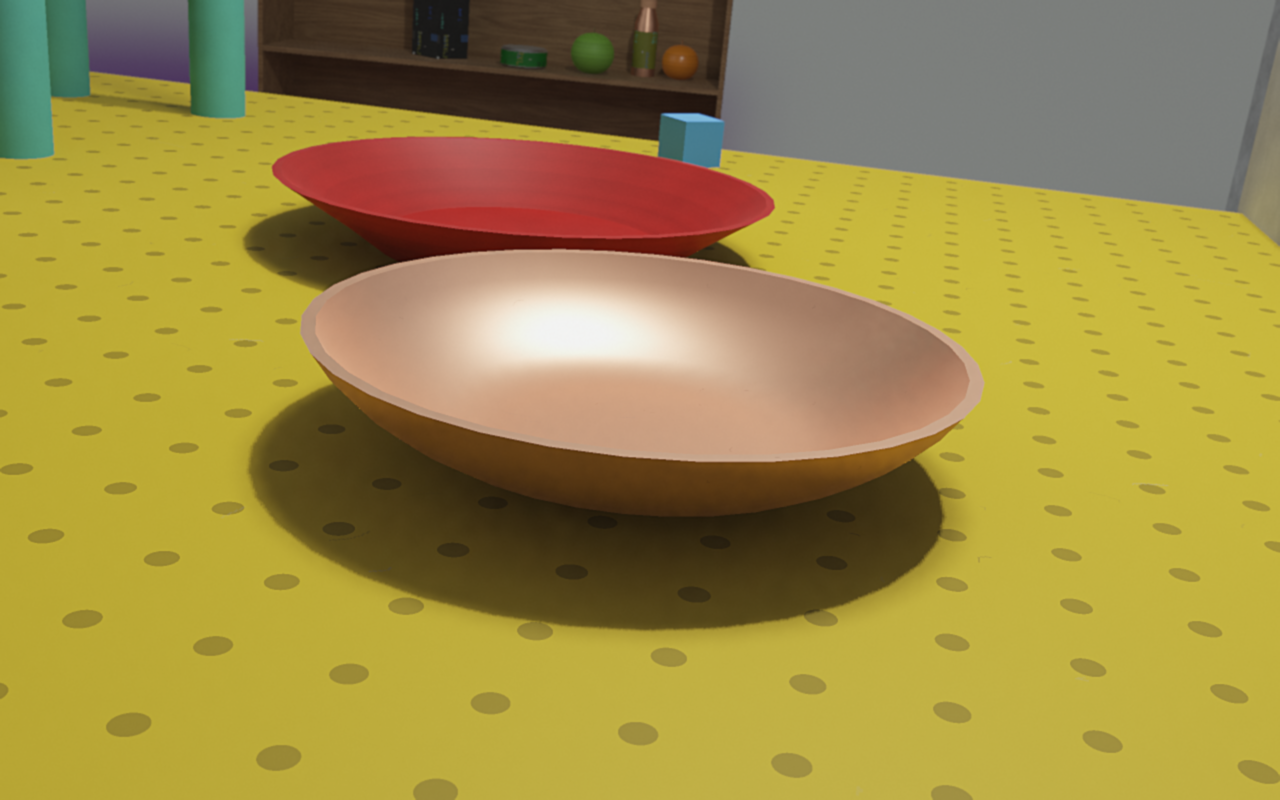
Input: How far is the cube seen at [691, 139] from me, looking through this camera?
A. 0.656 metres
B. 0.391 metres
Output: A.
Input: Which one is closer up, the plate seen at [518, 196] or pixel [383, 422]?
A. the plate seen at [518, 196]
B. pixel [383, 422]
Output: B.
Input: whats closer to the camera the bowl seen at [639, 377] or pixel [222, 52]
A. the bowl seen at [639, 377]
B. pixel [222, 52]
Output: A.
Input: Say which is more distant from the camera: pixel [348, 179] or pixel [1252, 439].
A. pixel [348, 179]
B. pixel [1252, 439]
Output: A.
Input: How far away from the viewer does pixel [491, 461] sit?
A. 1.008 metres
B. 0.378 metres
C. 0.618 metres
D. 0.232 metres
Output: D.
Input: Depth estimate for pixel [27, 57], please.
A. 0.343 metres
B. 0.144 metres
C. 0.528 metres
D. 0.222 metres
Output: C.
